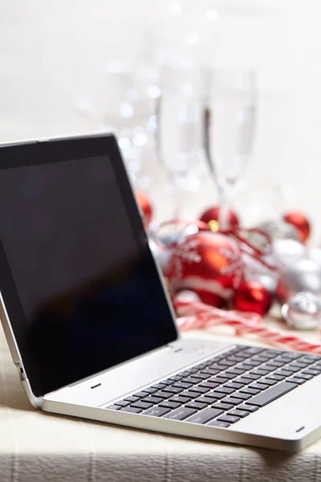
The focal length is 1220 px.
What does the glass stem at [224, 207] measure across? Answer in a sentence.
The estimated width of the glass stem at [224, 207] is 0.01 meters.
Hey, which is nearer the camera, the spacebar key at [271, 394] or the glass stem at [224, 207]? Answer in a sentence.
Out of the spacebar key at [271, 394] and the glass stem at [224, 207], closest to the camera is the spacebar key.
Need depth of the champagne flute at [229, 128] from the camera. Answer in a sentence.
From the lens, the champagne flute at [229, 128] is about 1.50 meters away.
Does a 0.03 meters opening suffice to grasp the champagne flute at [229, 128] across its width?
No
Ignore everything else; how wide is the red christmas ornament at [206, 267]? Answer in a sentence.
The real-world width of the red christmas ornament at [206, 267] is close to 0.08 meters.
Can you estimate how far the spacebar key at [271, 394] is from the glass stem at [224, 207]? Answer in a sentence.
The segment joining the glass stem at [224, 207] and the spacebar key at [271, 394] has a length of 0.51 meters.
